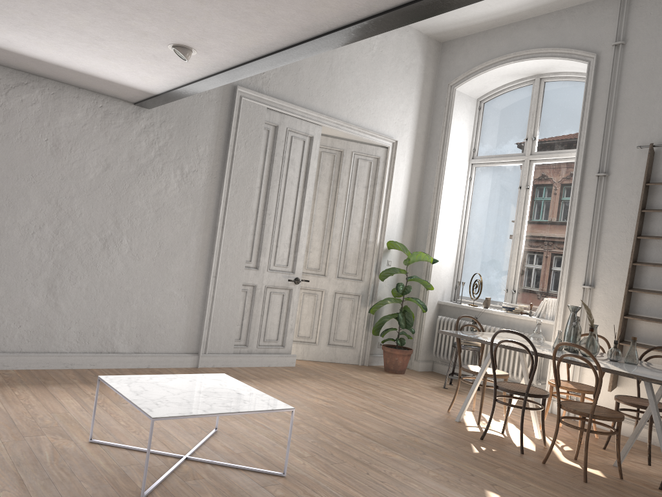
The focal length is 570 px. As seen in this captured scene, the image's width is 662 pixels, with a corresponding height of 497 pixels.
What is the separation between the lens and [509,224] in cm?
727

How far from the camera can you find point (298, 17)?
2921 millimetres

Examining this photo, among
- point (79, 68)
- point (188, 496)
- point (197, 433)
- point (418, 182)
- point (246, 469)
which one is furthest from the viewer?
point (418, 182)

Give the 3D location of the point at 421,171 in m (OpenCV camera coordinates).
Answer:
(1.23, -1.11, 7.79)

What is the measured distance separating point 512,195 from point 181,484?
5.63 metres

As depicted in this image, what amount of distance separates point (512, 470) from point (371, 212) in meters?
4.02

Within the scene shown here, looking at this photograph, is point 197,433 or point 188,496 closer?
point 188,496

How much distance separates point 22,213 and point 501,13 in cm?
561

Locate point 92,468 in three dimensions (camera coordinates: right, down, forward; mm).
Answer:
(-1262, 1137, 3029)

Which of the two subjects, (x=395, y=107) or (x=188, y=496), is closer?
(x=188, y=496)

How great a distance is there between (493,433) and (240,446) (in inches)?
90.9

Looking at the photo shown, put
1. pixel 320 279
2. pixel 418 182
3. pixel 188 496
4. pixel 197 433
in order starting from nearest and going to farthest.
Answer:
pixel 188 496 → pixel 197 433 → pixel 320 279 → pixel 418 182

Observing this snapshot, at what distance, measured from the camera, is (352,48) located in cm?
688

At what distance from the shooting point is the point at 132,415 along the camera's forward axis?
4016 millimetres

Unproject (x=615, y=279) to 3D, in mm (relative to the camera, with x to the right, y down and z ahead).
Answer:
(2813, 255, 5676)

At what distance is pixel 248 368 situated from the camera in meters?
6.17

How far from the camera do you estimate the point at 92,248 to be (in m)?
5.17

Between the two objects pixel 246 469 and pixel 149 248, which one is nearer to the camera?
pixel 246 469

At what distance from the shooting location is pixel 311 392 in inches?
215

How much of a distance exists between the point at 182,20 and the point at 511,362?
16.8 feet

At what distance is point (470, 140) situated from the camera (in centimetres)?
781

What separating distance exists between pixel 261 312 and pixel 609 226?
12.3 ft

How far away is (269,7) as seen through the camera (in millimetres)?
2845
